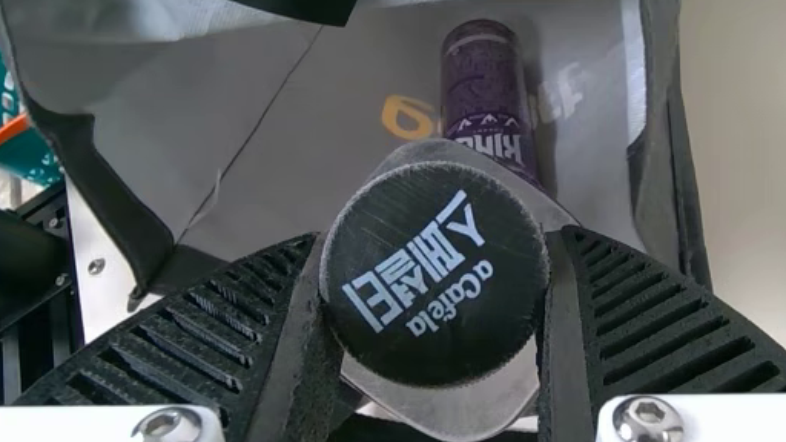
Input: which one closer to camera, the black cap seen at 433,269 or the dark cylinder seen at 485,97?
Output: black cap
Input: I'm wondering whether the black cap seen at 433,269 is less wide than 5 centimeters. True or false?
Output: true
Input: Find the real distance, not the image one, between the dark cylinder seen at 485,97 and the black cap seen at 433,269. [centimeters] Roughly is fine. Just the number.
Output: 27
